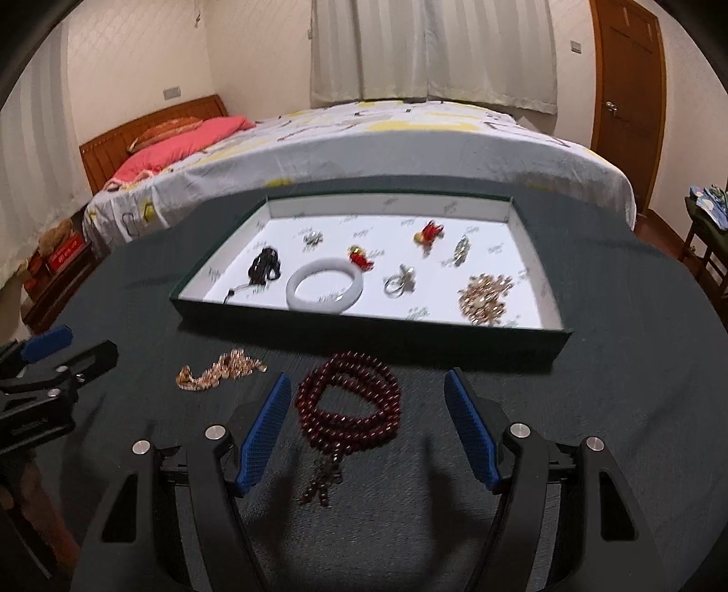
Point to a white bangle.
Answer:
(325,290)

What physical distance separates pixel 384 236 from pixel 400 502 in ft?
0.838

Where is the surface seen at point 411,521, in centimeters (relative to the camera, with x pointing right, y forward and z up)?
(2.3, 11.2, -11.2)

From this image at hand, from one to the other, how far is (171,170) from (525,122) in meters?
2.031

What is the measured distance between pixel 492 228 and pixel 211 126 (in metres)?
1.613

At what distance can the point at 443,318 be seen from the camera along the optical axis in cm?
20.8

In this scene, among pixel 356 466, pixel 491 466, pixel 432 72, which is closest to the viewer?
pixel 491 466

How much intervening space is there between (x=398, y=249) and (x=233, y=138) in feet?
4.308

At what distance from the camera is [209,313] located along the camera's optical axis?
210 millimetres

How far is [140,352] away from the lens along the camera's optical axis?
21.3 cm

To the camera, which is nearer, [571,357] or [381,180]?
[571,357]

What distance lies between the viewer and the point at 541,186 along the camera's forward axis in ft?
1.485

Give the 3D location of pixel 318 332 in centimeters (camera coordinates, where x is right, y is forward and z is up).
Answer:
(-3.4, 19.1, -1.9)

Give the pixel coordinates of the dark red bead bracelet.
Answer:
(350, 400)

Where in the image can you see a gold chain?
[218, 370]

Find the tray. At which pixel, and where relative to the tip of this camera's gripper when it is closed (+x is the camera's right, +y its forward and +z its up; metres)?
(373, 330), offset (0.002, 0.047, 0.021)

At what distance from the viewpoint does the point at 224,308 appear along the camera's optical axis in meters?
0.197

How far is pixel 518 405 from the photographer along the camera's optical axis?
15.0 centimetres

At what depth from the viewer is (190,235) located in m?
0.390

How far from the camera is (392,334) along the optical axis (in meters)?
0.174

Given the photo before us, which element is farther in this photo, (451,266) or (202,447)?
(451,266)
